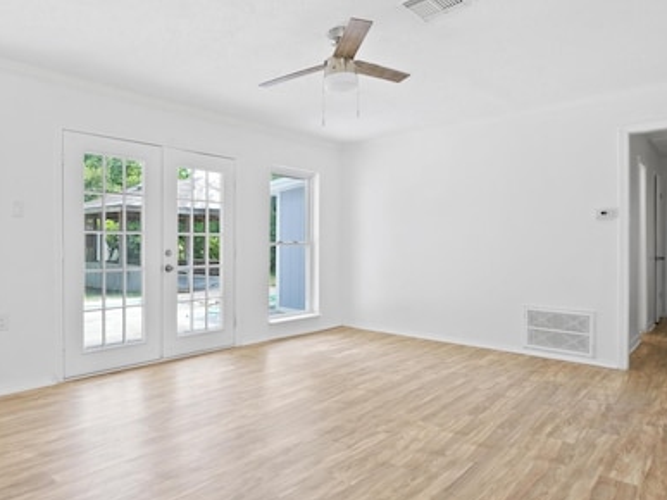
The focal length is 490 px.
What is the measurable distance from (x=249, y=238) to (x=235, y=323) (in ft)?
3.17

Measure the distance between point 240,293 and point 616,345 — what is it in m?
3.68

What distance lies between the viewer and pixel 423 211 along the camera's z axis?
6.17 m

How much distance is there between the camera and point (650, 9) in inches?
127

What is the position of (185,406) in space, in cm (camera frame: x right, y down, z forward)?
(-107, 112, 335)

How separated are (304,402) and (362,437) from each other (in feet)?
2.33

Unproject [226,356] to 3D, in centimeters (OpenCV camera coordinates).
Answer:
(-112, 110, 491)

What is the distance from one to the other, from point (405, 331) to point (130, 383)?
3.57 m

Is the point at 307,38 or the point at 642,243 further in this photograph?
the point at 642,243

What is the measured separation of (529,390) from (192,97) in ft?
12.7

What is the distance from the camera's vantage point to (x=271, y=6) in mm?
2863

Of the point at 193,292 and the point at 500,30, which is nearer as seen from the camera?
the point at 500,30

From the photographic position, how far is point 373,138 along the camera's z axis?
6.56m

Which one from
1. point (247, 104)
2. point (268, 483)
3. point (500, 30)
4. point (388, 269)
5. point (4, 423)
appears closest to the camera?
point (268, 483)

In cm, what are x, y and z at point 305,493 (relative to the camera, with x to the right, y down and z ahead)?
(-14, 114, 227)

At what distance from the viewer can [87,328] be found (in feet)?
13.2

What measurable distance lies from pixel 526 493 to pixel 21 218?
378cm

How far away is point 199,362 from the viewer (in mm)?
4573

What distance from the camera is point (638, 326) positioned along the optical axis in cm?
631

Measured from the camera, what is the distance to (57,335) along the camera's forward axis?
3742mm

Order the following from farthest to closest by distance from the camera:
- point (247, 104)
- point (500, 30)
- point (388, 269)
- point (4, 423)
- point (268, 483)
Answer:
point (388, 269) → point (247, 104) → point (500, 30) → point (4, 423) → point (268, 483)

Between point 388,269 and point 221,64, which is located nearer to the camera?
point 221,64

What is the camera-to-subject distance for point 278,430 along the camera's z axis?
301 centimetres
